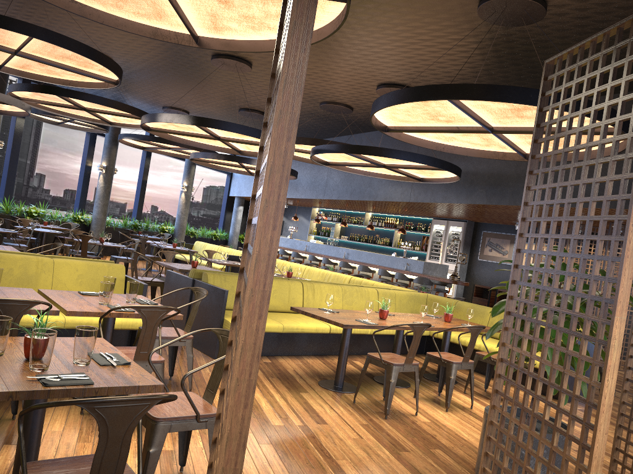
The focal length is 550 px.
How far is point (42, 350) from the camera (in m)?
2.395
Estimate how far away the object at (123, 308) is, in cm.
424.8
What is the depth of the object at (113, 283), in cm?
463.7
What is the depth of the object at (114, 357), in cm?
277.2
